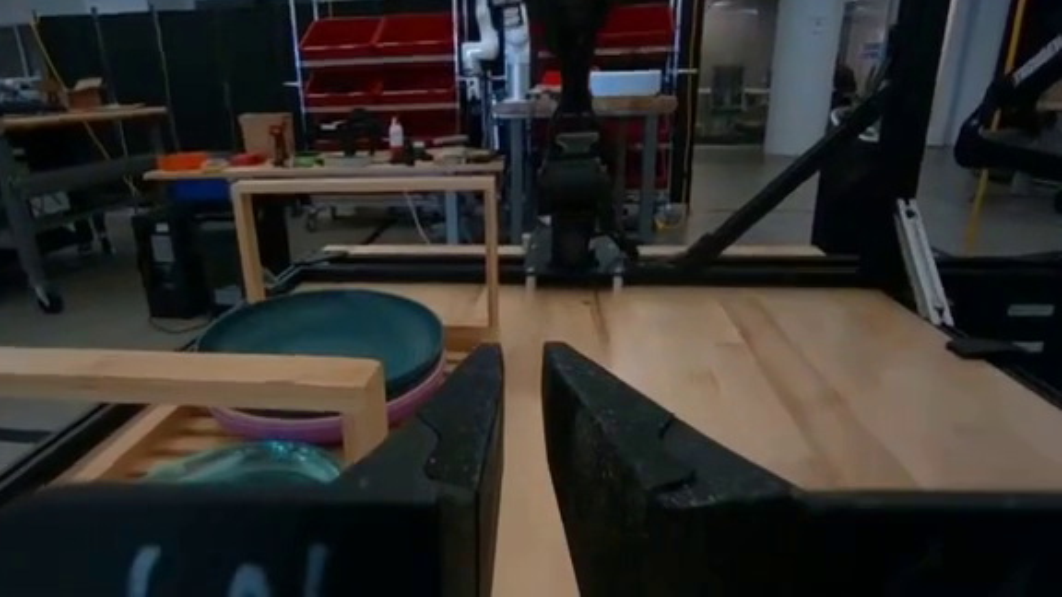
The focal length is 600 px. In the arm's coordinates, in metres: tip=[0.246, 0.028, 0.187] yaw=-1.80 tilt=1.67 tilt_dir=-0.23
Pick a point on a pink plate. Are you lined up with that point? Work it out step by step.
Pink plate: at (310, 426)
Spot straight below the gripper: below the picture
Gap right in the picture ≈ -0.126 m
Gap up in the picture ≈ 0.266 m
Picture right, in the arm's axes = (cos(yaw), sin(yaw)) = (cos(-1.80), sin(-1.80)) = (-0.227, -0.974)
Picture up, in the arm's axes = (-sin(yaw), cos(yaw)) = (0.974, -0.227)
Move = gap right × picture right + gap up × picture up = -0.126 × (-0.227, -0.974) + 0.266 × (0.974, -0.227) = (0.288, 0.062) m
Goal = tip + move = (0.246, 0.028) + (0.288, 0.062) = (0.534, 0.090) m
Distance to move = √(0.288² + 0.062²) = 0.295 m
Lined up (within 0.02 m)? 0.295 ≥ 0.02, so no
